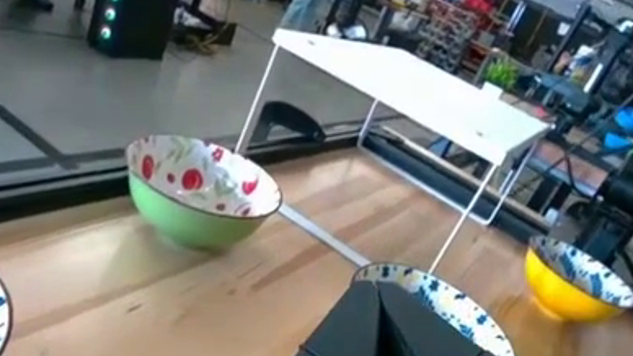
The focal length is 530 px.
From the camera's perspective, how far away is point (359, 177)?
695 mm

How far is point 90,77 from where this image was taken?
299.4 cm

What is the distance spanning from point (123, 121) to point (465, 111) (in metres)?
2.44

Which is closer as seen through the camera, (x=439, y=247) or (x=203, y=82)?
(x=439, y=247)

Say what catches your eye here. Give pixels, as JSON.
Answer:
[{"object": "bowl", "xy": [438, 299]}]

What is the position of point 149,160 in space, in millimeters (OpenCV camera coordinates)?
(-131, -13, 421)

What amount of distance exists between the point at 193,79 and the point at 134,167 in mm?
3401

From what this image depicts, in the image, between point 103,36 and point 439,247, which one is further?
point 103,36

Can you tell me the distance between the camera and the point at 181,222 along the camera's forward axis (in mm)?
358

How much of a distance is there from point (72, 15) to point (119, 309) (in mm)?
4053

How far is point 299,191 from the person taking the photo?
58.0 centimetres

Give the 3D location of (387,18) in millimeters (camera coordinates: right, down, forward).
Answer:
(538, -1190, 4066)

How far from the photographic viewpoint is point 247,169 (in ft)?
1.49

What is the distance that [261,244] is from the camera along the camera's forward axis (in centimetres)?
45.0

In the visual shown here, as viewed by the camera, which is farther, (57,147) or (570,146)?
(57,147)

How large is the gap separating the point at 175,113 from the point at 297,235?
2667mm

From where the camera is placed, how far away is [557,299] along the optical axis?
1.697 feet

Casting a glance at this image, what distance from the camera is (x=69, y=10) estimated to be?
392.7 cm
